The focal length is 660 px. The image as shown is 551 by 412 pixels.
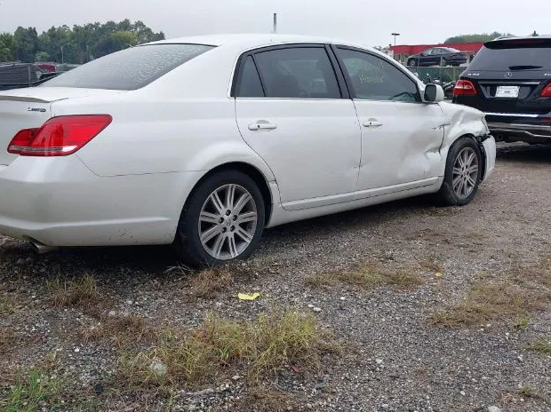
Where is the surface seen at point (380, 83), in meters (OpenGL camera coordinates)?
(0.87, 1.01, -5.57)

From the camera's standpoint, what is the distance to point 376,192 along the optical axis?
214 inches

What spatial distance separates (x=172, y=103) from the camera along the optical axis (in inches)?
157

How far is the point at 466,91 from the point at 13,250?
6714 mm

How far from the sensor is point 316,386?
2956 millimetres

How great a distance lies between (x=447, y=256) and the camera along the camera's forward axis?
486 cm

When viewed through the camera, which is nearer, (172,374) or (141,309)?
(172,374)

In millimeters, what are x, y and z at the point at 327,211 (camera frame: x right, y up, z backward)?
(396, -45, -5099)

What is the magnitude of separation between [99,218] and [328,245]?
1956 millimetres

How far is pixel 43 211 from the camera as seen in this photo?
355 cm

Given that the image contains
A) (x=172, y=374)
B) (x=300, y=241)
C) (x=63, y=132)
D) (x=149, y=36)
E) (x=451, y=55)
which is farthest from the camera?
(x=149, y=36)

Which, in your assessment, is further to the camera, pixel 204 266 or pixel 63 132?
pixel 204 266

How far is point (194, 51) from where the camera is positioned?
14.6ft

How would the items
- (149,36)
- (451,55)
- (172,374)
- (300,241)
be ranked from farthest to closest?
(149,36), (451,55), (300,241), (172,374)

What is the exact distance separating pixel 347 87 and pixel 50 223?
2.63m

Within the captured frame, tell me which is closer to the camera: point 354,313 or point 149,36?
point 354,313

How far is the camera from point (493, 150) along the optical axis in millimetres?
6892

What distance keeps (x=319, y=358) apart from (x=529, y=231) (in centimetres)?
312

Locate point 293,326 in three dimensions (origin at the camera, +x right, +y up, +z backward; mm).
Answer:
(91, -607, -3327)

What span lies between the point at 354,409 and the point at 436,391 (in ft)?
1.39

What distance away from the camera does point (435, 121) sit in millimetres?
5939

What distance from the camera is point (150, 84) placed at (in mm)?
3996

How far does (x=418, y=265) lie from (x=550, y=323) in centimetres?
106
